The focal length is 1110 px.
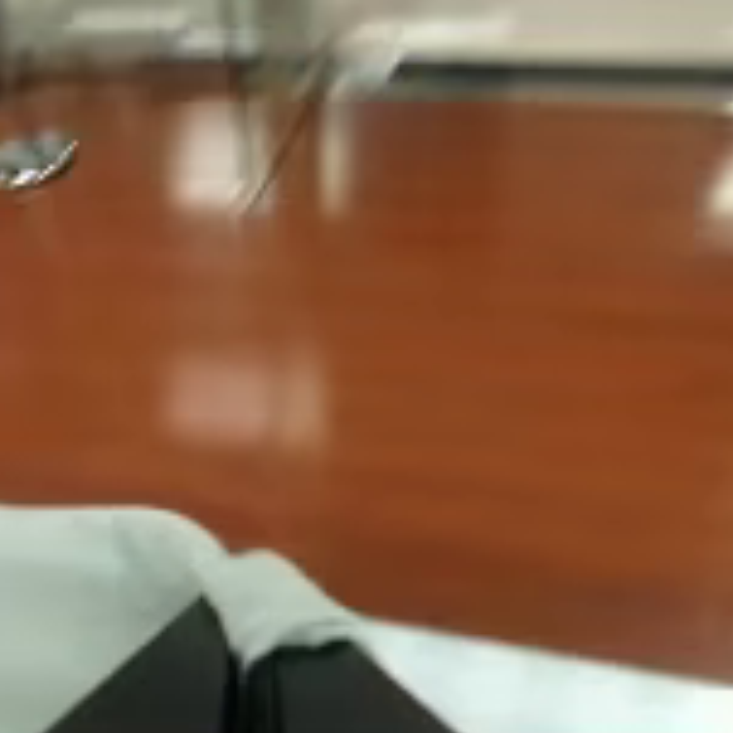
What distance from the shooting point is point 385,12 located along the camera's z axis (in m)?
1.16

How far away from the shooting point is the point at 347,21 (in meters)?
1.17

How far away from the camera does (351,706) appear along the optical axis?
139 mm

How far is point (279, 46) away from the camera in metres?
1.20

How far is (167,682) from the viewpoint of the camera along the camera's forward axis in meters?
0.14

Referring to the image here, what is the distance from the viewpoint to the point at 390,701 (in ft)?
0.46

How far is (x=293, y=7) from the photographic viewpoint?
1.17 m

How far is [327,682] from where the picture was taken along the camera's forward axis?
14.7 centimetres
